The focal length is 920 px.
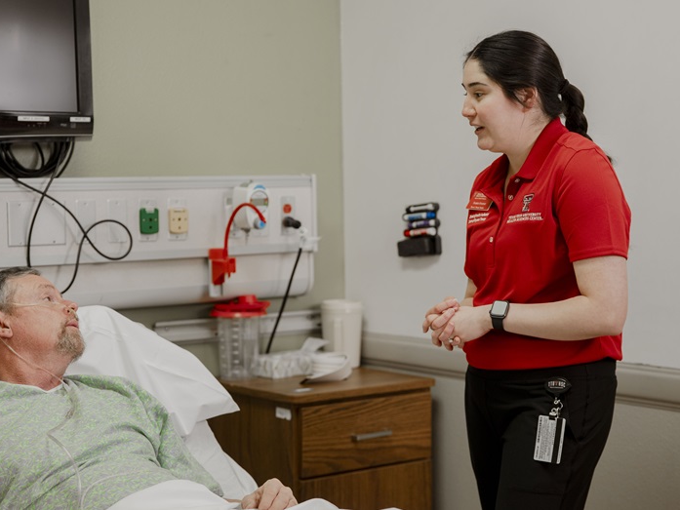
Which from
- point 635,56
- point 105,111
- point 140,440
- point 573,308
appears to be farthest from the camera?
point 105,111

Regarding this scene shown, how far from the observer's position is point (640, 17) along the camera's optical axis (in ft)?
7.89

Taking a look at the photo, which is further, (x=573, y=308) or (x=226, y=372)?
(x=226, y=372)

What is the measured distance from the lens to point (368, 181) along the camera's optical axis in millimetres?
3288

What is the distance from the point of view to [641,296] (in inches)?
95.9

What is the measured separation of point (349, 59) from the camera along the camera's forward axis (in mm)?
3346

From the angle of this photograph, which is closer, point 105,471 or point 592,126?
point 105,471

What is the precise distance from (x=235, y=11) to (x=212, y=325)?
1.06 m

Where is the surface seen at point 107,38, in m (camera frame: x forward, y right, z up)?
(2.86, -0.72, 0.67)

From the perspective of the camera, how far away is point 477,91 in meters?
1.91

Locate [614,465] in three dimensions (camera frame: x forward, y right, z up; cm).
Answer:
(248, 74, -57)

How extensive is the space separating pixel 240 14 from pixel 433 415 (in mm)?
1503

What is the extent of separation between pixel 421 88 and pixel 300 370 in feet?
3.34

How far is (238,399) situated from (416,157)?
3.25 ft

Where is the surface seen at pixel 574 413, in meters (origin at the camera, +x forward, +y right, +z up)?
(1.77, 0.45, -0.31)

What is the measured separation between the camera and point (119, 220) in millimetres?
2790

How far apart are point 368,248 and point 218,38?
35.2 inches

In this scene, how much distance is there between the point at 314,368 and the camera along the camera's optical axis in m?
2.92

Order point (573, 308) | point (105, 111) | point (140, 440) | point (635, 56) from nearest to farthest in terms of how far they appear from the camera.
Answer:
1. point (573, 308)
2. point (140, 440)
3. point (635, 56)
4. point (105, 111)

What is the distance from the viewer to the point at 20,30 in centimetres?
257

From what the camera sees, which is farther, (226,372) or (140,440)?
(226,372)

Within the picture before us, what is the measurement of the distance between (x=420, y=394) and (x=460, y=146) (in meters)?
0.79

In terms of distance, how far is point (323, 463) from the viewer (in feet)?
8.80
